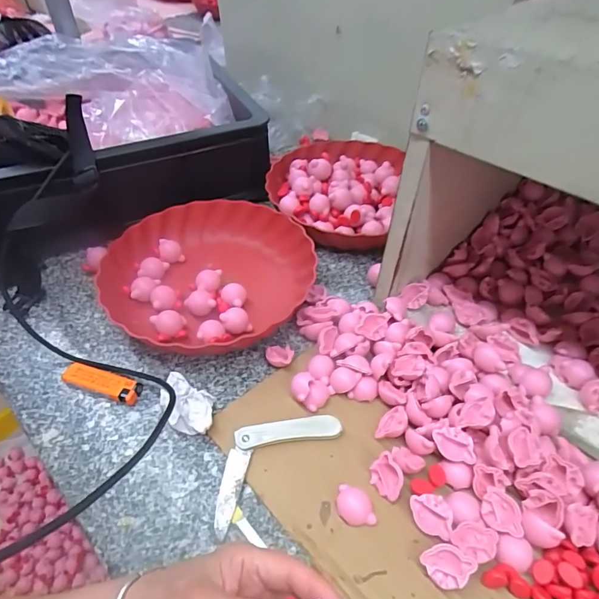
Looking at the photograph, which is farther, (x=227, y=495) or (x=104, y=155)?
(x=104, y=155)

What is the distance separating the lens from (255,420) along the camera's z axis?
399mm

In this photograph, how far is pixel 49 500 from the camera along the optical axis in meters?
1.04

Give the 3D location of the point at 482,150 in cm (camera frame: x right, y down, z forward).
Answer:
(13.4, -10.9, 31.6)

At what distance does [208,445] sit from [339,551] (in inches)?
5.80

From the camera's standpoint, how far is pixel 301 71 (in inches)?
42.27

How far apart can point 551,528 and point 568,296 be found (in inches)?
10.47

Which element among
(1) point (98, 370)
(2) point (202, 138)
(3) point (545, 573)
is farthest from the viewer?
(2) point (202, 138)

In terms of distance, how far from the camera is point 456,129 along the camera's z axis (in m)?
0.33

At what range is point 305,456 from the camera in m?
0.38

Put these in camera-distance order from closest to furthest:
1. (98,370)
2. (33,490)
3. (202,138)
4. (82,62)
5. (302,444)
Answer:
(302,444)
(98,370)
(202,138)
(82,62)
(33,490)

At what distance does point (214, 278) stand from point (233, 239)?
3.82 inches

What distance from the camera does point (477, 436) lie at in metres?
0.38

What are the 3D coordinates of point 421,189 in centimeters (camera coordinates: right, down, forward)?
(10.9, -9.8, 38.4)

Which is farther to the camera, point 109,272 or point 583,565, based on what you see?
point 109,272

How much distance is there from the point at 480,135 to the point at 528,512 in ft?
0.95

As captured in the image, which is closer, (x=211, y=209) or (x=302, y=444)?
(x=302, y=444)

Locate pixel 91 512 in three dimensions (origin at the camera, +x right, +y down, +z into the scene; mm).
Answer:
(-174, 179, 353)

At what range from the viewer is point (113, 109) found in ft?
2.06

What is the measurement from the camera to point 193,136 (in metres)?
0.58

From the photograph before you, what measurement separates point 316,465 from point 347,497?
40 mm

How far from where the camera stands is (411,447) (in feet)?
1.23

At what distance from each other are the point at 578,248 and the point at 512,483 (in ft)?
1.06
